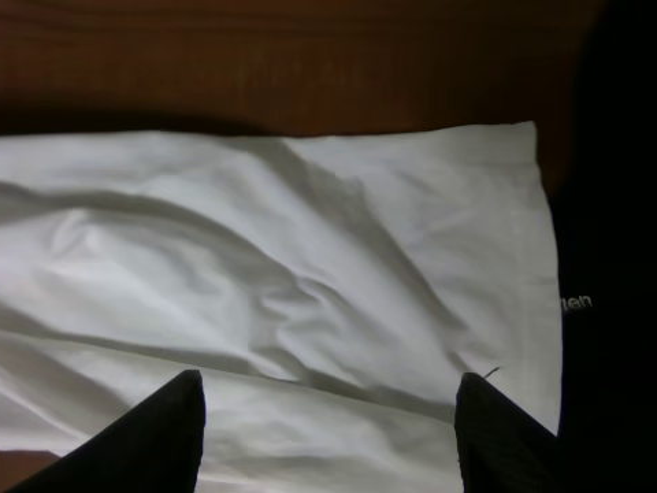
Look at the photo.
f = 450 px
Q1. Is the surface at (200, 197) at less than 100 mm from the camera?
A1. No

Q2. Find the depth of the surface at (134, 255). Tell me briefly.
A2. It's 282 mm away.

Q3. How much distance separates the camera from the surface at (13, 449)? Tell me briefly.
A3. Its depth is about 276 mm.

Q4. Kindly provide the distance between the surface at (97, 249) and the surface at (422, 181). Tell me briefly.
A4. The distance is about 208 mm.

